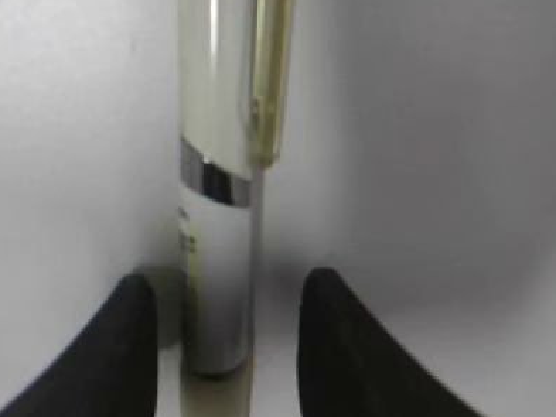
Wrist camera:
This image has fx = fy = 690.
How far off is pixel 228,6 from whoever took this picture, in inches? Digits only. 3.4
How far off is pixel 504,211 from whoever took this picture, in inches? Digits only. 4.6
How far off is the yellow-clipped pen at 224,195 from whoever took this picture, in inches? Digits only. 4.0
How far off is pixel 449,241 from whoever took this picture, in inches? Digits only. 4.7
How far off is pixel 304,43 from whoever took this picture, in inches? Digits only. 4.0
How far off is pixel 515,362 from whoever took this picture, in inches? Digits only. 5.2
